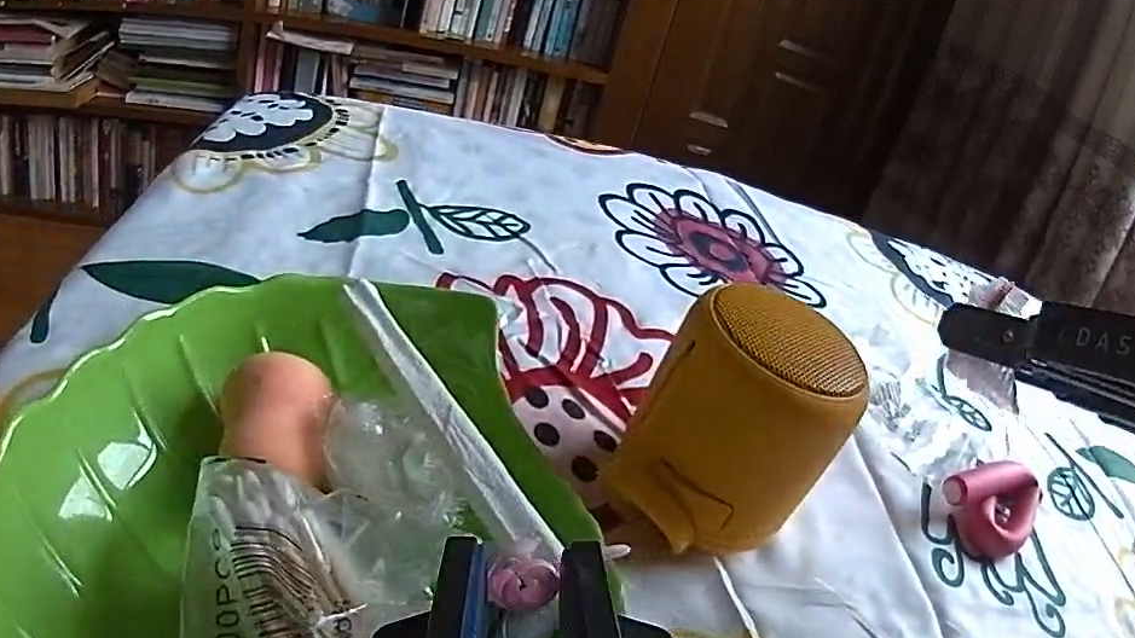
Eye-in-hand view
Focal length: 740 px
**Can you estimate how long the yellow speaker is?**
That's around 10.0 cm.

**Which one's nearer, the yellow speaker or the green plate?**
The closer one is the green plate.

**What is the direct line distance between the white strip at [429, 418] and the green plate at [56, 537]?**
Straight line: 11.6 cm.

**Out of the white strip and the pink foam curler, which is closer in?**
The white strip, I think.

